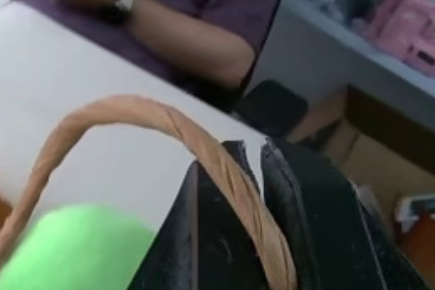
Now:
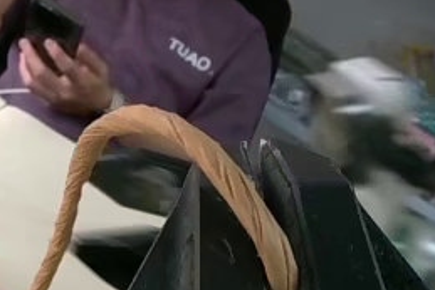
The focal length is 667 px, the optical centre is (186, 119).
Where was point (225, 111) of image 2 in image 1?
[241, 0]
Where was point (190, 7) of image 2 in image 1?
out of view
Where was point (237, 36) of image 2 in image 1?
out of view
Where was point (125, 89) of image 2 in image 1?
out of view
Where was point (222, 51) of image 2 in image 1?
out of view
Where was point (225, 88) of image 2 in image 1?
out of view
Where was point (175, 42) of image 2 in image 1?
out of view
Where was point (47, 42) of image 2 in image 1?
out of view
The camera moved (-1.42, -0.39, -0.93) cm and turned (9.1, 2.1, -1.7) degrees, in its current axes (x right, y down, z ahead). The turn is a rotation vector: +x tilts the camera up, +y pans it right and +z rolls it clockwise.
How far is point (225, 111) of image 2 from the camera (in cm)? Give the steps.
Same point in image 1: (241, 0)
Lens distortion: small
With the camera's turn undone = (241, 0) rotated by (-9.1, -2.1, 1.7) degrees = (218, 109)
Shift in x = 218 − 225 = -7 px, too small to triangulate
Depth by eye ≈ 108.2 cm
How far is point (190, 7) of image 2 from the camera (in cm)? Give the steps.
Same point in image 1: out of view, so can't triangulate
Depth by eye ≈ 111.2 cm
